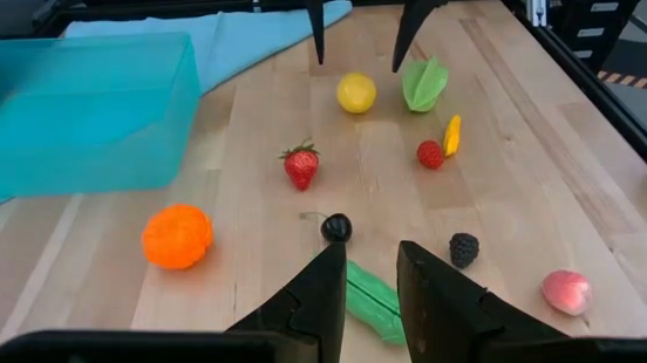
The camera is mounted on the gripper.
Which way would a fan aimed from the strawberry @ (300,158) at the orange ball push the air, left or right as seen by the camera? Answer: left
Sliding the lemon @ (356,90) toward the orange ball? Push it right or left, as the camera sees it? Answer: left
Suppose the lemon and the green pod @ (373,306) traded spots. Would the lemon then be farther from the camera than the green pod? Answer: no
